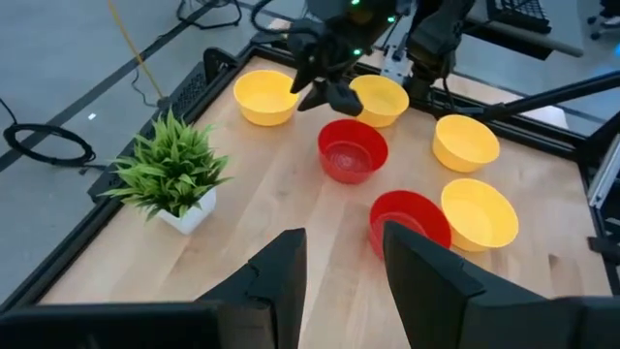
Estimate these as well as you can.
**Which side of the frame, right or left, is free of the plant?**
right

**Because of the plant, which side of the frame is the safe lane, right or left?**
right

